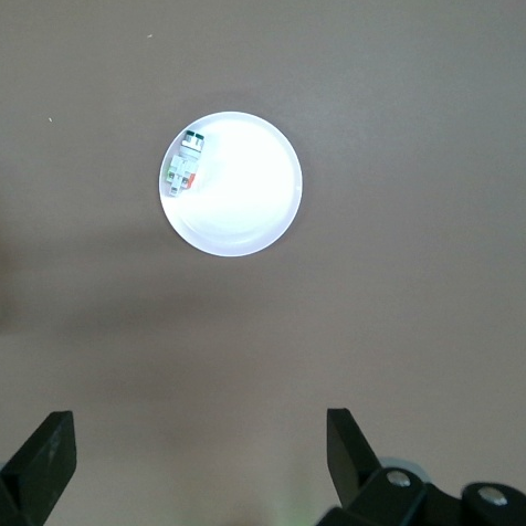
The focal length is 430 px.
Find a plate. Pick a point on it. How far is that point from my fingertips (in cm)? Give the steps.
Where the fingertips would meet: at (200, 418), depth ~ 16.4 cm
Plate: at (240, 204), depth ~ 57.0 cm
Forward = object depth - fingertip depth = 57.0 - 16.4 = 40.6 cm
Right of the fingertips ~ 2.6 cm
Down from the fingertips ~ -13.6 cm
Distance = sqrt(forward**2 + right**2 + down**2) = sqrt(40.6**2 + 2.6**2 + (-13.6)**2) = 42.9 cm
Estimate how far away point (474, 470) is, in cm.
64.1
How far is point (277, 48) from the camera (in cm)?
53.2
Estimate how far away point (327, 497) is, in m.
0.659
